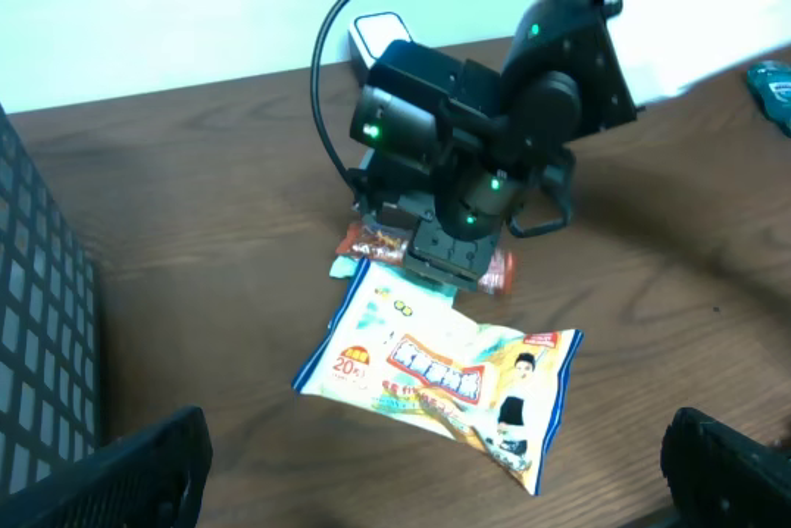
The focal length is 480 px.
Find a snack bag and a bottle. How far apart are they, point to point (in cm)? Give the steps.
Snack bag: pixel (466, 380), depth ≈ 39.7 cm
Bottle: pixel (790, 103), depth ≈ 70.6 cm
Offset in the image plane ≈ 60.7 cm
Depth offset = 70.6 − 39.7 = 30.9 cm
Straight-line distance = √(offset in the image plane² + depth offset²) = √(60.7² + 30.9²) = 68.1 cm
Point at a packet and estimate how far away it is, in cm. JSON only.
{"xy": [375, 241], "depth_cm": 48.2}
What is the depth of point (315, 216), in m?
0.55
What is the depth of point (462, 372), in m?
0.40
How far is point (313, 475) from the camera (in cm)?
37.7
